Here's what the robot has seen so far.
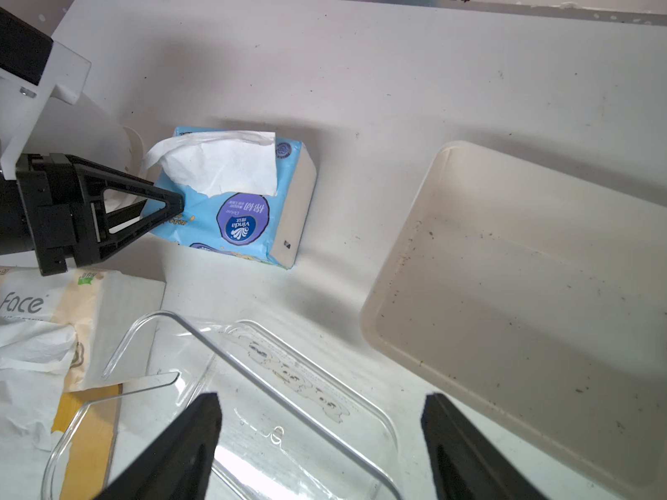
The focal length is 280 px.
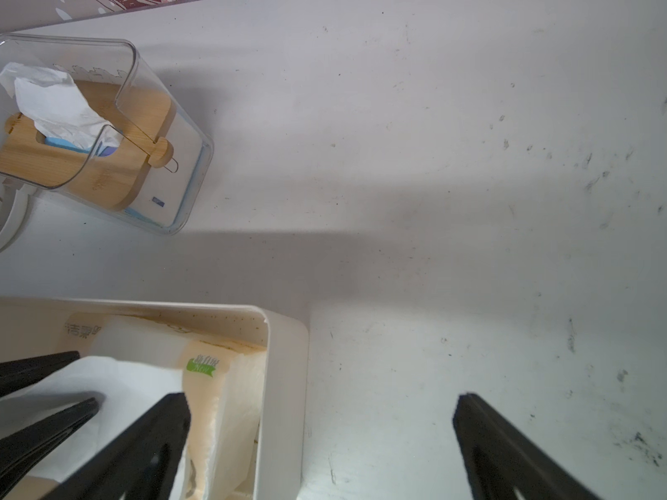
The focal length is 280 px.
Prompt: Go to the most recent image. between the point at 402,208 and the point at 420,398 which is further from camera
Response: the point at 402,208

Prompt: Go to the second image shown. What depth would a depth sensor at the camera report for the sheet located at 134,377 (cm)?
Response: 15.1 centimetres

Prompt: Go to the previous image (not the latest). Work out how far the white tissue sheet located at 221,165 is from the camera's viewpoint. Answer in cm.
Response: 22.6 centimetres

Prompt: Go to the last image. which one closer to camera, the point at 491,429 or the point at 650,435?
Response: the point at 491,429

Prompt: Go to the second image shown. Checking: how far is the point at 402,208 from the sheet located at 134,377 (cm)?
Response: 22.2 centimetres

